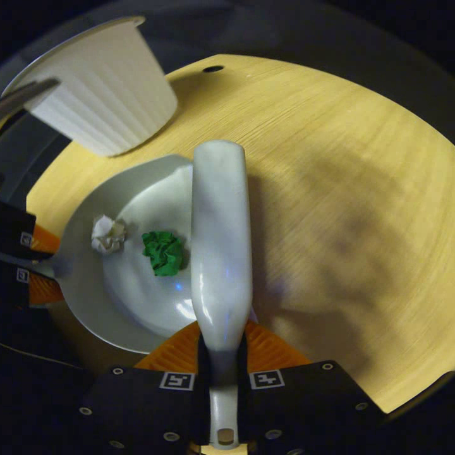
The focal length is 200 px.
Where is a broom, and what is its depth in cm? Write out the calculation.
Position in the image: (220, 246)
Edges: (191, 296), (252, 293)
Apparent size = √((252 − 191)² + (296 − 293)²) = 61 px
Actual size ≈ 3.7 cm
Distance from the camera = focal length × actual size / apparent size = 200 × 3.7 / 61 = 12.1 cm
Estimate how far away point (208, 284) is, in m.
0.115
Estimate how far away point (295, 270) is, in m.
0.166
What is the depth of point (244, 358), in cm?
9.2
